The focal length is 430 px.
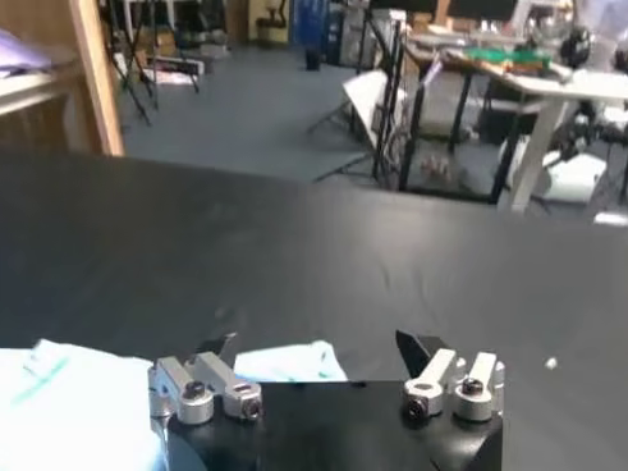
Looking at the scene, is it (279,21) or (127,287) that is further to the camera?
(279,21)

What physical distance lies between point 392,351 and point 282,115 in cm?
351.1

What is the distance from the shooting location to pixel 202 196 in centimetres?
48.1

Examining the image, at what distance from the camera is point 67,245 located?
37.6cm

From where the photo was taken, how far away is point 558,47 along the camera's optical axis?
7.960 feet

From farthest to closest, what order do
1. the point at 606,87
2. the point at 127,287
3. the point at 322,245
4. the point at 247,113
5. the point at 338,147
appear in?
the point at 247,113 → the point at 338,147 → the point at 606,87 → the point at 322,245 → the point at 127,287

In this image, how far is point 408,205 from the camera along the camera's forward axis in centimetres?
50.5

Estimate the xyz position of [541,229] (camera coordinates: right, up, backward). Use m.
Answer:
(0.255, 0.006, -0.481)

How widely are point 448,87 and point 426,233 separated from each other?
356.8 centimetres

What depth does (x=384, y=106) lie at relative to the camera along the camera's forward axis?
84.39 inches

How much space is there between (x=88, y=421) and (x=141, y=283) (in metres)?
0.124

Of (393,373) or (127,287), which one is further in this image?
(127,287)

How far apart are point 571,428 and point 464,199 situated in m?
2.290

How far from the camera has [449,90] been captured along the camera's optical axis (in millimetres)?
3636

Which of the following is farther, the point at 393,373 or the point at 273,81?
the point at 273,81

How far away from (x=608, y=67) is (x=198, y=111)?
2.946 metres

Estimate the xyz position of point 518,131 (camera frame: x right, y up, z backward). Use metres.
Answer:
(0.974, 0.496, -2.048)

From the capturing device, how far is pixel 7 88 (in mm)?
873

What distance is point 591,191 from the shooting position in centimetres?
244.0

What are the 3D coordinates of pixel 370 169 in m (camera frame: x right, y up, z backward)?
(0.351, 0.414, -2.689)

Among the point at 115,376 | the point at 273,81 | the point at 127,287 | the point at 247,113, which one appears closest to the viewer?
the point at 115,376

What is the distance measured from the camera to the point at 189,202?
1.528ft

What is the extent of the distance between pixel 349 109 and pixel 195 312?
11.526ft
